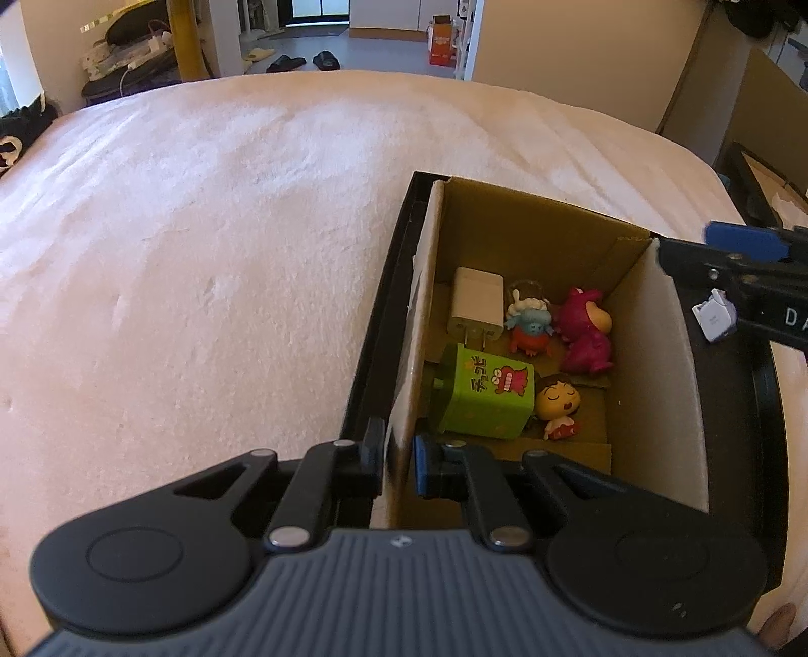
How many centimetres is the pink figurine from the camera along each axis? The axes are x right, y down, z forward; give signed x, y, z.
12.9, -0.8, 24.3
